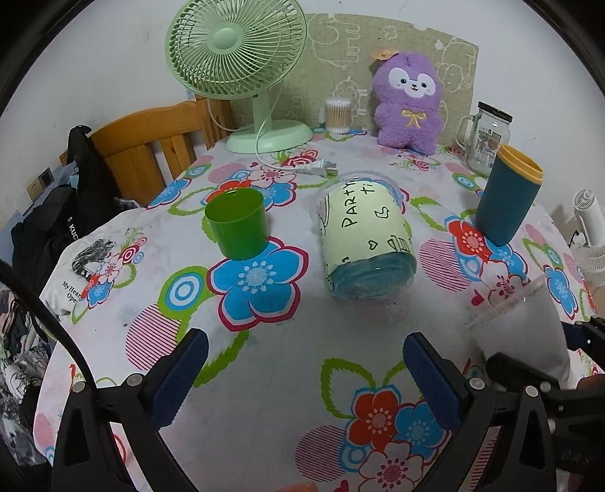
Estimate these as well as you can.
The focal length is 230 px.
I'd like the distance from the camera to the spot at column 388, row 324. (in inches) 6.2 inches
How far off is the spot at column 478, row 168 from whoever took this picture, in inches? 12.8 inches
How far into the scene is the spot at column 283, row 264, counting from the camera, in inches? 7.9 inches
Would you say the spot at column 379, row 207 or the spot at column 335, row 300 is farther from the camera? the spot at column 335, row 300
In this picture, how far from the camera is the spot at column 249, row 288, in inches? 7.3 inches
